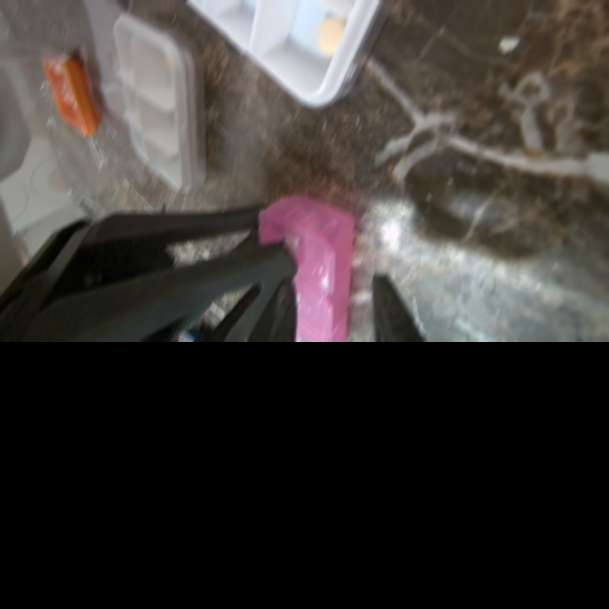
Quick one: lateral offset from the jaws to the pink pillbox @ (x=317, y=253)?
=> left by 0.3 inches
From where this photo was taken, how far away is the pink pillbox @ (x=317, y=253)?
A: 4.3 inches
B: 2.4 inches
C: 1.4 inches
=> A
